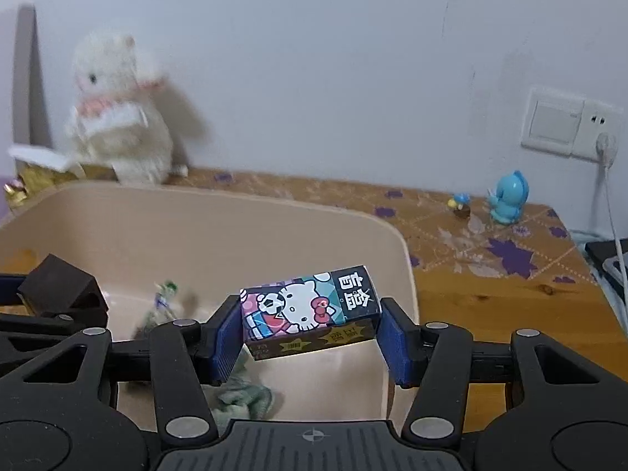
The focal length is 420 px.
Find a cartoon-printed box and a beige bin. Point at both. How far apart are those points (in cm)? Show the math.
Cartoon-printed box: at (332, 308), depth ≈ 13.0 cm
Beige bin: at (214, 243), depth ≈ 32.6 cm
Offset in the image plane ≈ 8.5 cm
Depth offset = 32.6 − 13.0 = 19.6 cm
Total distance = √(offset in the image plane² + depth offset²) = √(8.5² + 19.6²) = 21.4 cm
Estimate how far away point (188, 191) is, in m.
0.312
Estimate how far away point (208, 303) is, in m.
0.354
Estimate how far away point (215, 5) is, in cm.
51.1
